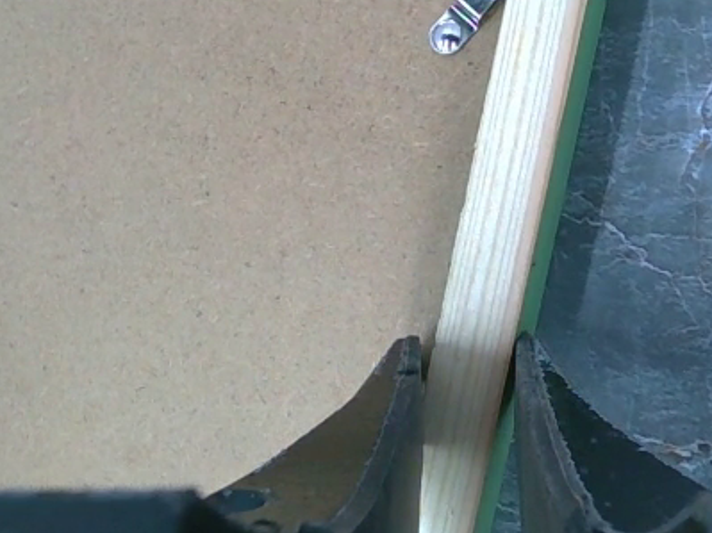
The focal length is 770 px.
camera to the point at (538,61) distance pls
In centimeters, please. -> I'd estimate 13.3 cm.
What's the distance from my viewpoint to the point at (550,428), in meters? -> Roughly 0.093 m.
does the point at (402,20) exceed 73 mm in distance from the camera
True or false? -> true
